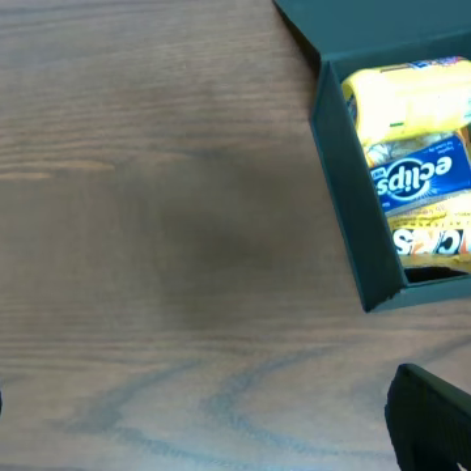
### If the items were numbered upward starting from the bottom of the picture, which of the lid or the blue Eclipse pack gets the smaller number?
the blue Eclipse pack

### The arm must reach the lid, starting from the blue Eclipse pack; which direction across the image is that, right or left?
left

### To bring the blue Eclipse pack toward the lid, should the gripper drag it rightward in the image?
no

